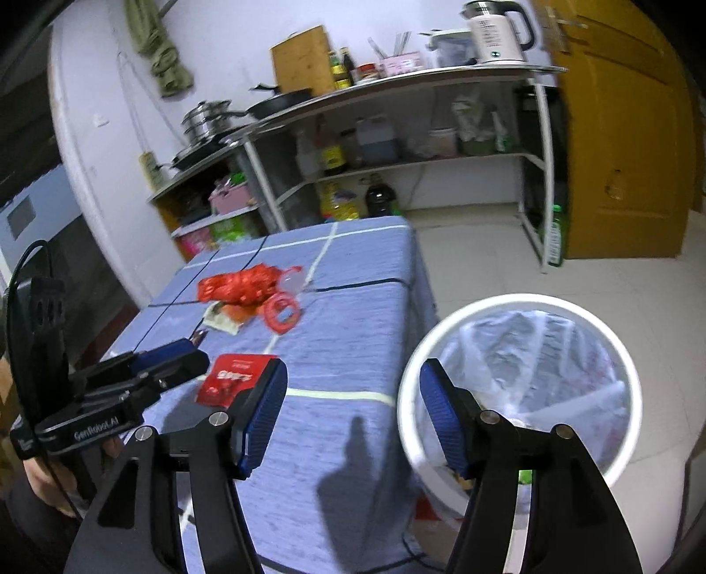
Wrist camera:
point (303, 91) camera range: 82.1 cm
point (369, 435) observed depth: 18.7 cm
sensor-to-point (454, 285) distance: 94.5 cm
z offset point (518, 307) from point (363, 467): 10.1 cm
